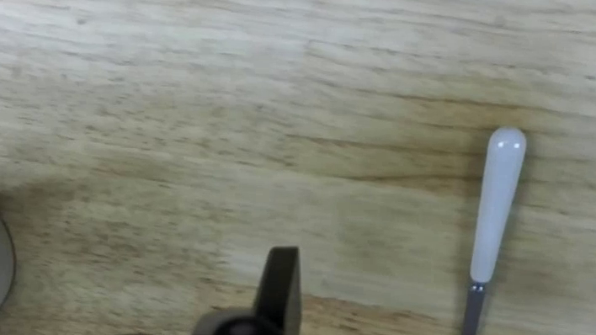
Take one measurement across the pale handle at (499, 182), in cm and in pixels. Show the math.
Real size ≈ 6.1 cm
Edges: (480, 282), (511, 127)
Size in pixels = √((511 − 480)² + (282 − 127)²) = 158 px
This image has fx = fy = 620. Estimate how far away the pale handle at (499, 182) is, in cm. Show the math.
Distance = focal length × real size / size in pixels = 620 × 6.1 / 158 = 23.9 cm
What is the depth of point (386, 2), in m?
0.232
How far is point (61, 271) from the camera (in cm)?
26.6
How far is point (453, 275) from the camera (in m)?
0.249
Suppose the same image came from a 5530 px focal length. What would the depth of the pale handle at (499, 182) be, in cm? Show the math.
Distance = focal length × real size / size in pixels = 5530 × 6.1 / 158 = 213.5 cm
